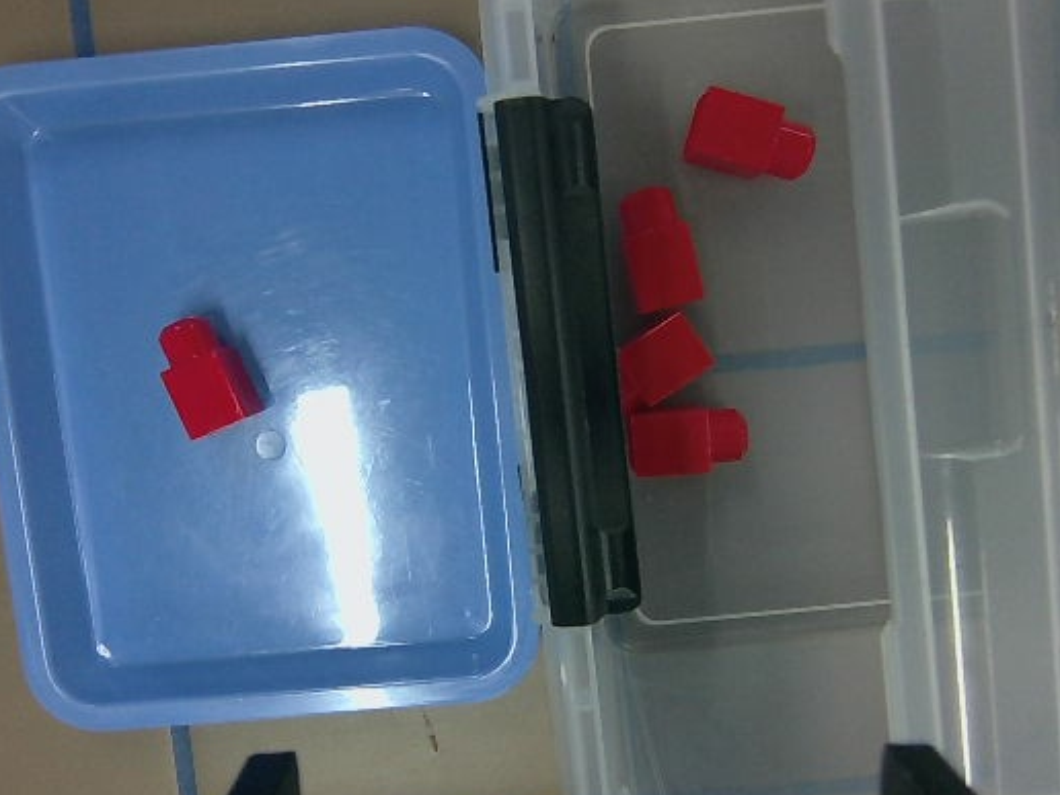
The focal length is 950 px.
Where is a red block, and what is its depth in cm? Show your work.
Position in the image: (210, 387)
Edges: (179, 320), (228, 424)
Size in the image = sqrt((228 - 179)^2 + (424 - 320)^2) = 115 px
Real size: about 5.7 cm
Distance = focal length * real size / size in the image = 950 * 5.7 / 115 = 47.1 cm
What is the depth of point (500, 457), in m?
0.490
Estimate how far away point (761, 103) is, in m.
0.439
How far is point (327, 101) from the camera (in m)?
0.477
